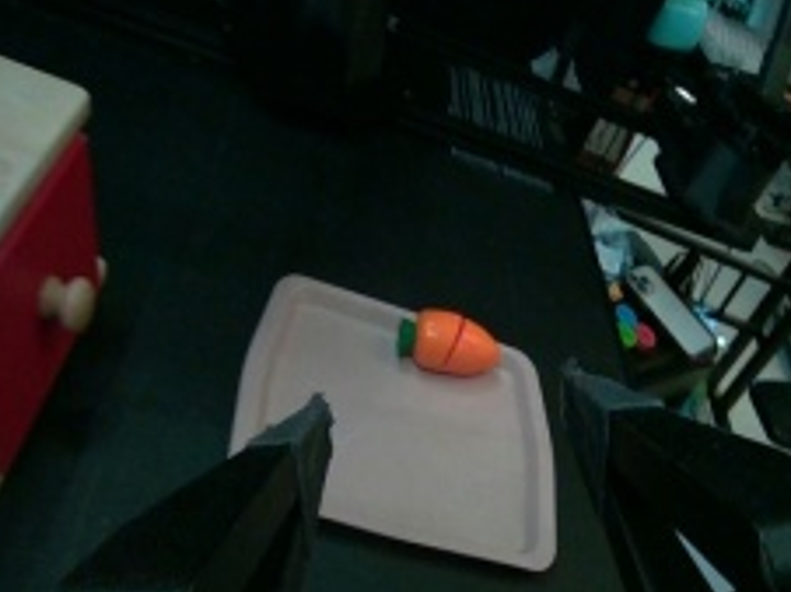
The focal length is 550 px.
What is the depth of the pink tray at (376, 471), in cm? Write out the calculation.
True span ≈ 23.7 cm
Opposite edges: (243, 375), (554, 474)
Span in the image = √((554 − 243)² + (474 − 375)²) = 326 px
Depth = focal length × true span / span in the image = 550 × 23.7 / 326 = 40.0 cm
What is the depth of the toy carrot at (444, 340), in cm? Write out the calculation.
True span ≈ 7.9 cm
Opposite edges: (397, 335), (494, 346)
Span in the image = √((494 − 397)² + (346 − 335)²) = 98 px
Depth = focal length × true span / span in the image = 550 × 7.9 / 98 = 44.3 cm
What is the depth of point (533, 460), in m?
0.433
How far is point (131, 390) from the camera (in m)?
0.358
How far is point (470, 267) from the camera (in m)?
0.548
